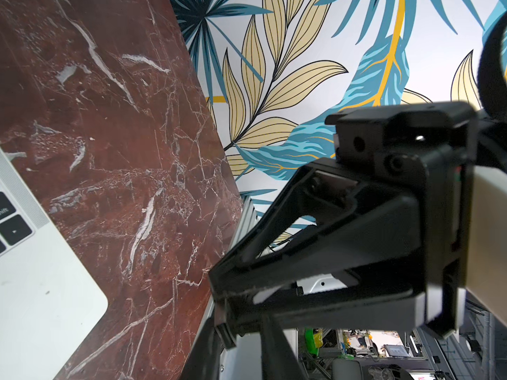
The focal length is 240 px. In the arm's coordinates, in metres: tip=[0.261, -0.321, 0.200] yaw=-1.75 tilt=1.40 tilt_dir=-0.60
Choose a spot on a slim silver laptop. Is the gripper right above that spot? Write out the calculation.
Slim silver laptop: pixel (5, 303)
Going straight down, the gripper lands at: (240, 325)
Error right in the image ≈ -0.002 m
Error up in the image ≈ 0.025 m
Image right, in the arm's axes = (cos(yaw), sin(yaw)) = (cos(-1.75), sin(-1.75)) = (-0.178, -0.984)
Image up, in the arm's axes = (-sin(yaw), cos(yaw)) = (0.984, -0.178)
Move = error right × image right + error up × image up = -0.002 × (-0.178, -0.984) + 0.025 × (0.984, -0.178) = (0.025, -0.002) m
New position = tip + move = (0.261, -0.321) + (0.025, -0.002) = (0.286, -0.323) m
Length of the move = √(0.025² + (-0.002)²) = 0.025 m
Lined up (within 0.02 m)? 0.025 ≥ 0.02, so no
